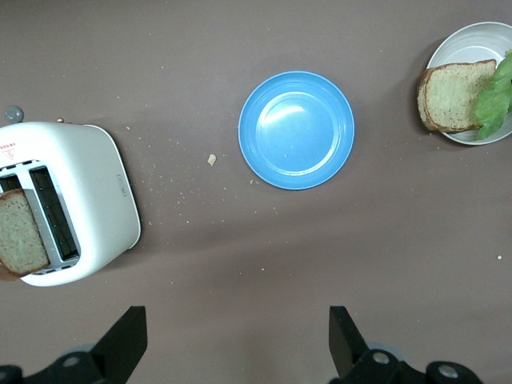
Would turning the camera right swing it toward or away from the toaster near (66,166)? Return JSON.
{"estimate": "away from"}
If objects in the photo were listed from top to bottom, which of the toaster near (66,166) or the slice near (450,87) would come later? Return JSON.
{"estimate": "the toaster"}
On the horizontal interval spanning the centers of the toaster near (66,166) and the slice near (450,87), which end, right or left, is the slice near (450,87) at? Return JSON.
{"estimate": "right"}
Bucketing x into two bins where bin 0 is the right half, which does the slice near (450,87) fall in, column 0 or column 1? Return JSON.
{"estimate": "column 0"}
